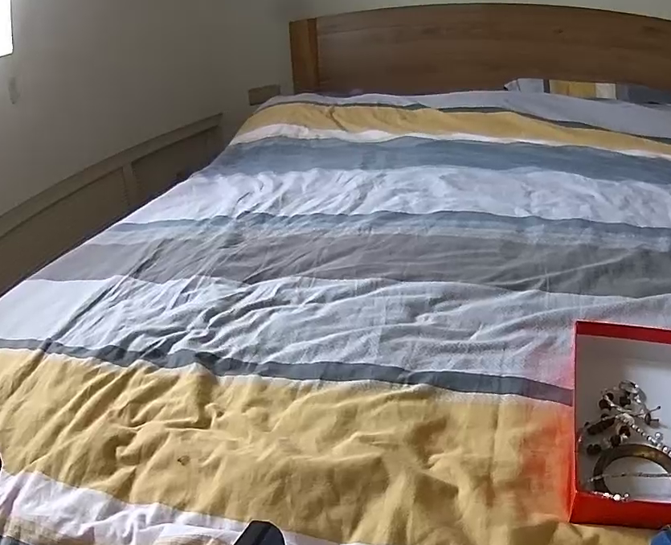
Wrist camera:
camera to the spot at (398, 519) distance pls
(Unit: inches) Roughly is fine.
12 inches
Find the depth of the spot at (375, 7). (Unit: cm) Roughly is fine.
189 centimetres
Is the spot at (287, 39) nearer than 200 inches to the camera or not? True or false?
true
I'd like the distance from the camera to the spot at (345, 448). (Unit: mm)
366 millimetres
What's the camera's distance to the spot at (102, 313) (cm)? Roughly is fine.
68 centimetres
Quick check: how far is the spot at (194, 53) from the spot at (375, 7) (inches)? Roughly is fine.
33 inches
